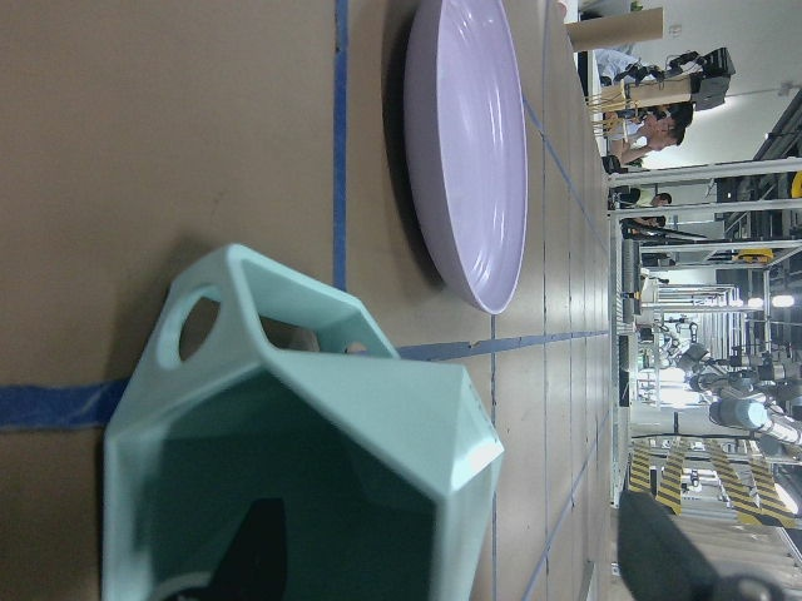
Q: how far the plate seen at [464, 107] from gripper fingers
A: 280 mm.
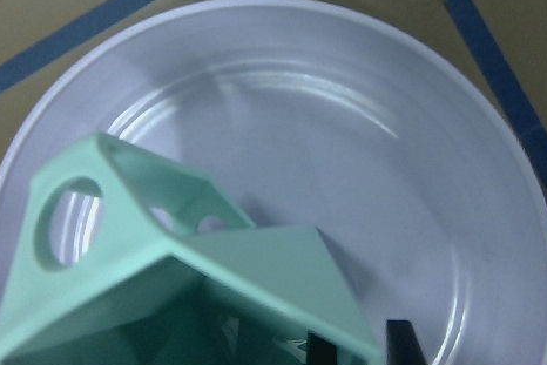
Q: how far the plate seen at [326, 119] from gripper fingers
A: 83 mm.
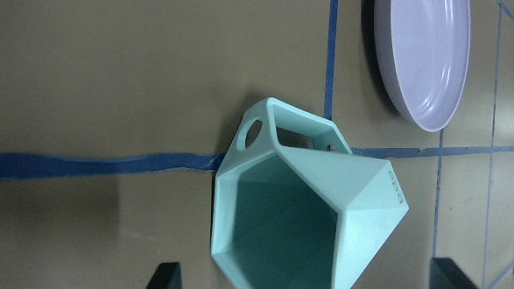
Q: how far the plate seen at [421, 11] from gripper fingers
A: 331 mm.
